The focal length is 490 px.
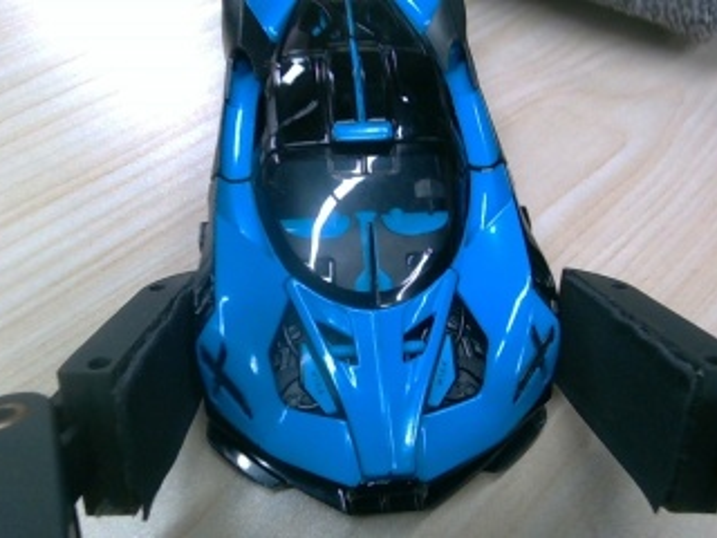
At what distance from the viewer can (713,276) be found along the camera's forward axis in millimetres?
124

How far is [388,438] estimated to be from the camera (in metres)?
0.07

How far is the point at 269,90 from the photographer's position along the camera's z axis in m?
0.09

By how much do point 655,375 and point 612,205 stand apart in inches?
3.13

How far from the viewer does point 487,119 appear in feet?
0.32

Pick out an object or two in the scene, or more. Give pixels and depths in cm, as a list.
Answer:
- car (368, 258): 8.1 cm

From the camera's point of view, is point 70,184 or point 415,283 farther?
point 70,184

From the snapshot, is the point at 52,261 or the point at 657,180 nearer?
the point at 52,261

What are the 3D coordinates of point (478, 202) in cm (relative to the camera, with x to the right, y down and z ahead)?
(2.1, -1.2, 8.8)

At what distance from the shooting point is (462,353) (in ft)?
0.26

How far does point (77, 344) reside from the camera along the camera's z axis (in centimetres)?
10.9

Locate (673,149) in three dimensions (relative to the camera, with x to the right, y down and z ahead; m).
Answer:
(0.092, -0.035, 0.146)

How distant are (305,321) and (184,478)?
0.05 metres

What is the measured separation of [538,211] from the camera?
0.13 metres

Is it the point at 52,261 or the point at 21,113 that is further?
the point at 21,113

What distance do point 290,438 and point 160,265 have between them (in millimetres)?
66

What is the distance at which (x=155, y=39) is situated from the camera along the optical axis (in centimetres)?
16.3

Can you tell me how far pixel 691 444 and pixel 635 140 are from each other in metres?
0.11
